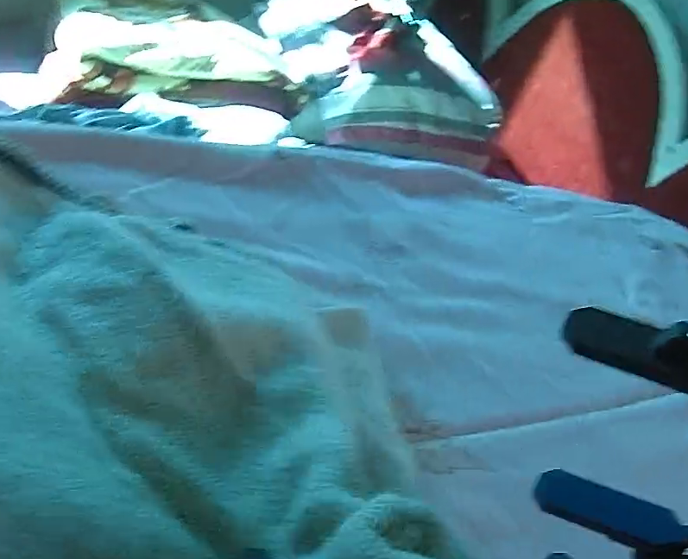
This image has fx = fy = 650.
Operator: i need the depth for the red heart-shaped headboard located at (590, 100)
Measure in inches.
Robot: 59.3 in.
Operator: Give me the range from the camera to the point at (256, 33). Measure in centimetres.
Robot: 164.4 cm.
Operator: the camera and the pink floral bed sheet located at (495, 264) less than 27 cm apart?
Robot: No.
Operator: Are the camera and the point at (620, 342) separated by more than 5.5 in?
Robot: Yes.
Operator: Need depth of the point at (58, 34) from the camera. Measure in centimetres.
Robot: 127.9 cm.
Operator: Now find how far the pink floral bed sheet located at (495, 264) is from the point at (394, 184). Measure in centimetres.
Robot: 11.0 cm.
